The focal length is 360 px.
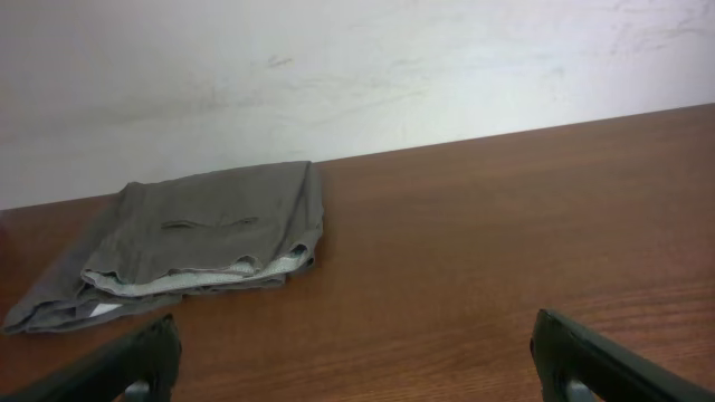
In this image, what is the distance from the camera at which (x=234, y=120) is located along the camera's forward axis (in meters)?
0.581

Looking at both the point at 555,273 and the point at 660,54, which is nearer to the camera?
the point at 555,273

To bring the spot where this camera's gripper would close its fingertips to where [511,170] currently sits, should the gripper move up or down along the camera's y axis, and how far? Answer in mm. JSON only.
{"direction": "up", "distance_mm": 81}

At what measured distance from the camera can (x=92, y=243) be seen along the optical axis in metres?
0.428

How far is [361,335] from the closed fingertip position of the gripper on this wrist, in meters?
0.230

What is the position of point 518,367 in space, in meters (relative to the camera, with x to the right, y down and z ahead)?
(0.119, 0.123, 0.268)

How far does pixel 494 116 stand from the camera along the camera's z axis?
2.056ft

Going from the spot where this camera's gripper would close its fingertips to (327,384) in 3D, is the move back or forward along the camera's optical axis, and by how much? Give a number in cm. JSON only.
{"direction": "forward", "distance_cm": 17.9}

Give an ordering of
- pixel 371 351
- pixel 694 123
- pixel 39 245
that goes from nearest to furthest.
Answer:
pixel 371 351
pixel 39 245
pixel 694 123

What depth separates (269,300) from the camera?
1.181ft

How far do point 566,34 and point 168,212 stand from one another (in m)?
0.652

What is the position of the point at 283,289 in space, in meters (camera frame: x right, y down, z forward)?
(-0.077, 0.089, 0.370)

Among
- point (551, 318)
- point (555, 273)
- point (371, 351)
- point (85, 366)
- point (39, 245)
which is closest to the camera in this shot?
point (85, 366)

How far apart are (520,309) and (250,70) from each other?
483 mm

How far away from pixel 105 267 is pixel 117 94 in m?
0.319

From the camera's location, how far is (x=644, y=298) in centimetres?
30.8

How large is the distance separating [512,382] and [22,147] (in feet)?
2.459

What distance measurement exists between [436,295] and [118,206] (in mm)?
464

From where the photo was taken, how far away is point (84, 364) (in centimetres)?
6.7

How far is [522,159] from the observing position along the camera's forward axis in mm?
554

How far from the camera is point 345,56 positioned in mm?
553

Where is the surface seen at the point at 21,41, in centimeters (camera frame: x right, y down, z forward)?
(-46.9, -22.4, 50.1)

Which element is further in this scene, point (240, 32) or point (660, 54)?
point (660, 54)

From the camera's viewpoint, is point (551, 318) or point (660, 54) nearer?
point (551, 318)

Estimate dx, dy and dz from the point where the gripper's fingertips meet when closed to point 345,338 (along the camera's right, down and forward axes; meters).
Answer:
(-0.010, 0.083, 0.214)

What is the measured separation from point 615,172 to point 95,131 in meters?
0.774

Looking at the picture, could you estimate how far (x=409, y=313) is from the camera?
32.5 cm
